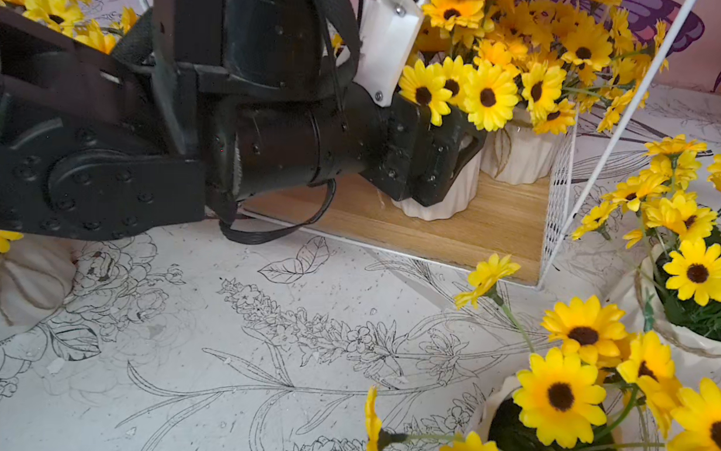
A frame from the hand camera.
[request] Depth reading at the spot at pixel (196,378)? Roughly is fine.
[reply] about 325 mm
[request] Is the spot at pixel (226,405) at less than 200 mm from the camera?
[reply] no
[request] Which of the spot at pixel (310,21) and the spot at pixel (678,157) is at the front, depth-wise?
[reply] the spot at pixel (310,21)
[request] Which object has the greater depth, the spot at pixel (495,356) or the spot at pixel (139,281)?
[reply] the spot at pixel (139,281)
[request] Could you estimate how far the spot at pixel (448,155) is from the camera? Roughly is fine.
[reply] about 275 mm
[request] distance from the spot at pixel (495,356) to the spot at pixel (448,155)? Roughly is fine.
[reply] about 157 mm
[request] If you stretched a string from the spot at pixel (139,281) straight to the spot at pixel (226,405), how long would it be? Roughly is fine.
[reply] about 143 mm
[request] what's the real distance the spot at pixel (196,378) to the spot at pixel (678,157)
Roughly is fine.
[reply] about 393 mm
